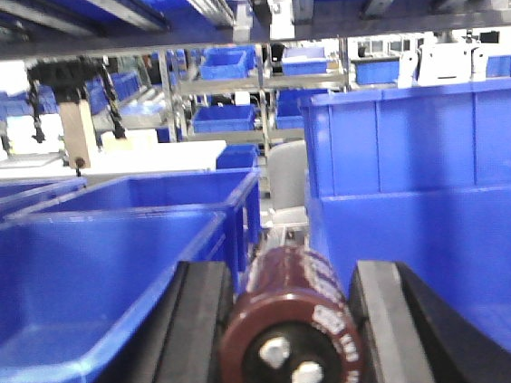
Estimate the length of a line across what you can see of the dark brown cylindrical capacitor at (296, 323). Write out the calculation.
True span ≈ 2.7 cm
Edge pixels: (227, 323), (355, 323)
Span in the image = 355 - 227 = 128 px
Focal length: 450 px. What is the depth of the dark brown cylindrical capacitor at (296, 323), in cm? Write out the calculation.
Depth = focal length × true span / span in the image = 450 × 2.7 / 128 = 9.5 cm
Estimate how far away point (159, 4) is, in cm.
88.2
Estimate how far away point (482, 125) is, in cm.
59.7
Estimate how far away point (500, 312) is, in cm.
58.6
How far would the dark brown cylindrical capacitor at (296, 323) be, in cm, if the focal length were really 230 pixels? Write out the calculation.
Depth = focal length × true span / span in the image = 230 × 2.7 / 128 = 4.9 cm
